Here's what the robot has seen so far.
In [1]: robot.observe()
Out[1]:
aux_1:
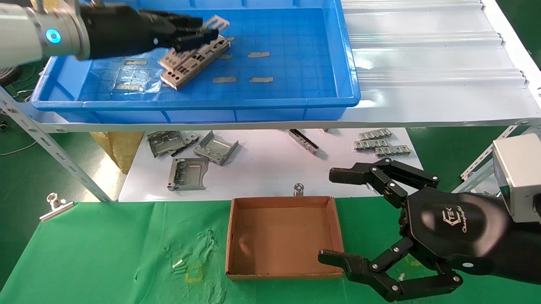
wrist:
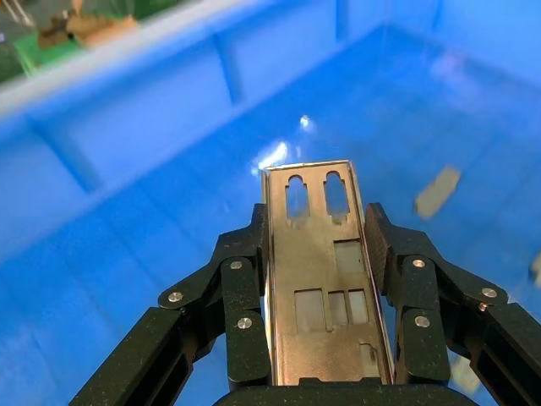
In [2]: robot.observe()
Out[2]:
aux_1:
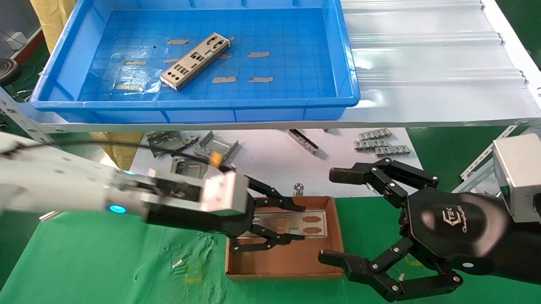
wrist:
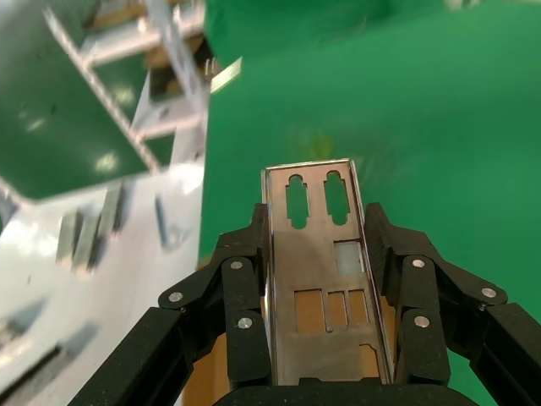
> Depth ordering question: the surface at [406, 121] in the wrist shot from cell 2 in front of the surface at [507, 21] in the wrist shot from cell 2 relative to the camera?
Yep.
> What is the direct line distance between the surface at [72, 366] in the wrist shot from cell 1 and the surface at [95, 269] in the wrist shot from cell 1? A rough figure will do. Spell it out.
Seven centimetres.
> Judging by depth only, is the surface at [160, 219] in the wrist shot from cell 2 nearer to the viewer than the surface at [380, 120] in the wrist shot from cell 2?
Nope.
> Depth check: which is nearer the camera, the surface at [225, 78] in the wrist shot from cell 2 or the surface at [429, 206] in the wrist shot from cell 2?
The surface at [429, 206] in the wrist shot from cell 2.
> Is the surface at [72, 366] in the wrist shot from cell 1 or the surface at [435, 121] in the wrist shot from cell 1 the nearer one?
The surface at [72, 366] in the wrist shot from cell 1.
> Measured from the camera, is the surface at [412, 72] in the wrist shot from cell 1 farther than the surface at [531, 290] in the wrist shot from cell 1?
Yep.
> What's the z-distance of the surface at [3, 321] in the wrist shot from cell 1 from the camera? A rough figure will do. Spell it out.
Twenty-eight centimetres.
